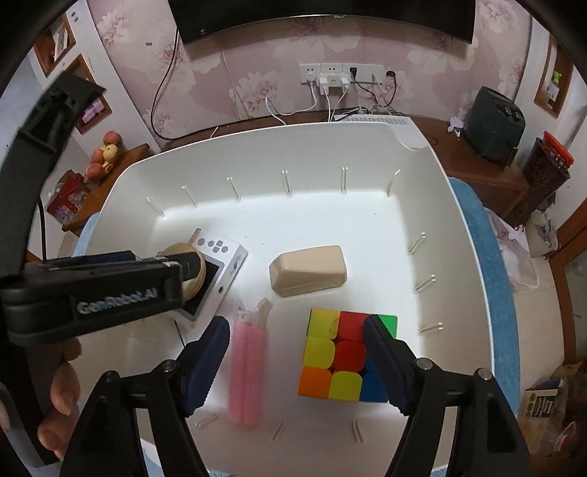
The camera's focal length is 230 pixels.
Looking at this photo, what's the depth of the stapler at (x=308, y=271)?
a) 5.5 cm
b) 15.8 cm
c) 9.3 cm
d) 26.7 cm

b)

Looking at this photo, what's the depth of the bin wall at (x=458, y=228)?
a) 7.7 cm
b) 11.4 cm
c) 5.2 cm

b)

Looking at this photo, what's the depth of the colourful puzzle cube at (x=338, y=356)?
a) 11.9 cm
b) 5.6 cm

a)

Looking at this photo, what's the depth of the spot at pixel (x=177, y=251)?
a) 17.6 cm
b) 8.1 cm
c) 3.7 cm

a)

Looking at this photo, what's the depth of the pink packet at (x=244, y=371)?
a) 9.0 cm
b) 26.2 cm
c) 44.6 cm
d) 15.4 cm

d)

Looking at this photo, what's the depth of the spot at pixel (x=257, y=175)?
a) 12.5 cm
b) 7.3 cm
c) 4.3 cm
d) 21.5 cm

d)

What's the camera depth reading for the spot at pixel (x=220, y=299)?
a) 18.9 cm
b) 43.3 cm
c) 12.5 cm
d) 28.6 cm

a)

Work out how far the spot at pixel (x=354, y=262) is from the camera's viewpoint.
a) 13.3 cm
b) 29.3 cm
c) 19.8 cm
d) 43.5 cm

c)

